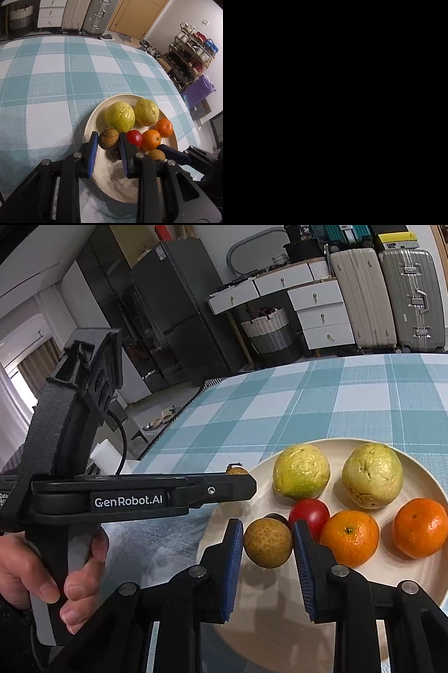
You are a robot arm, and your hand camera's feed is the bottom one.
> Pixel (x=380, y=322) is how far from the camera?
107.2 cm from the camera.
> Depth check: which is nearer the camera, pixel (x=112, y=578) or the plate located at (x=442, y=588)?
Looks like the plate located at (x=442, y=588).
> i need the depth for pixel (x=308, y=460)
17.2 cm from the camera.
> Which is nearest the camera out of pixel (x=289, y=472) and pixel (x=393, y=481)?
Pixel (x=393, y=481) is nearer the lens.
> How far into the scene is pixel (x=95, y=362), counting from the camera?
Around 11.0 cm.
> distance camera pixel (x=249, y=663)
Looks like 11.3 cm.
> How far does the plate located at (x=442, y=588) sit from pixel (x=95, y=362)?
It comes to 23.4 cm.
